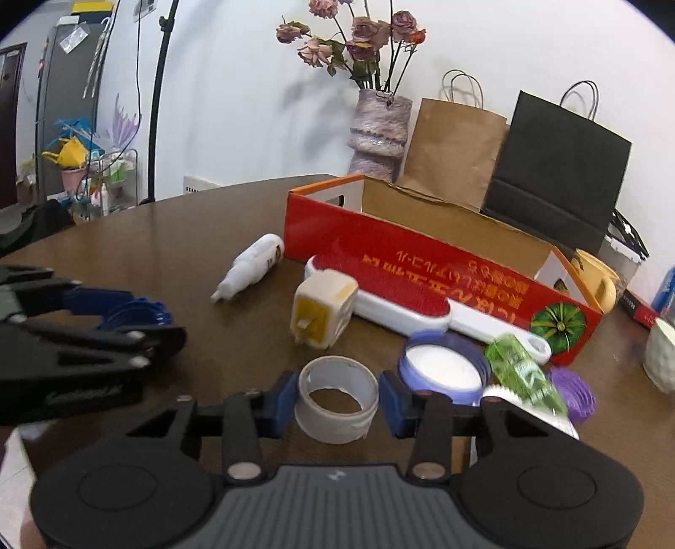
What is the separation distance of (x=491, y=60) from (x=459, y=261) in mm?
611

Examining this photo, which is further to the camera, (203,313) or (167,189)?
(167,189)

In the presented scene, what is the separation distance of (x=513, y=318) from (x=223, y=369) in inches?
9.56

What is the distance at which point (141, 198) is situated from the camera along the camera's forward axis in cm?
148.1

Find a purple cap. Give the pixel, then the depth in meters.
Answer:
[573,392], 0.189 meters

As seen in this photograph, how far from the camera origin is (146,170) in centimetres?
136.9

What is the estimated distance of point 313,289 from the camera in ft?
0.682

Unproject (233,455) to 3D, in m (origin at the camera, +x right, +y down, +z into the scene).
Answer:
(-0.024, 0.033, 0.062)

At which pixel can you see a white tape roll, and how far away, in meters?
[336,398], 0.179 meters

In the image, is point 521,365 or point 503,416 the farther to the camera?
point 521,365

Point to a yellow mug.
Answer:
(596, 278)

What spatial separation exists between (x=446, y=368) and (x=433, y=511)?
18.8 centimetres

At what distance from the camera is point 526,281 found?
23.5 cm

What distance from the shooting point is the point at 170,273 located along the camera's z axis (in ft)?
0.866

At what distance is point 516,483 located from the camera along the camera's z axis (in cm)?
4.6

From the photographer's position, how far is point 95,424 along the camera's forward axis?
0.418 feet

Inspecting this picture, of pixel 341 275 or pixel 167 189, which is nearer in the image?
pixel 341 275

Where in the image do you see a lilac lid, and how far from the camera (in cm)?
(443, 367), 22.1 cm

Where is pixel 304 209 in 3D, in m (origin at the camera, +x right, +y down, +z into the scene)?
(-0.033, -0.090, 0.288)

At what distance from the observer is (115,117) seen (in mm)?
1409

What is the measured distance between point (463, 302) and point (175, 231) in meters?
0.335

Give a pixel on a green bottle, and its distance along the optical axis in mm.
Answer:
[523, 375], 190 mm
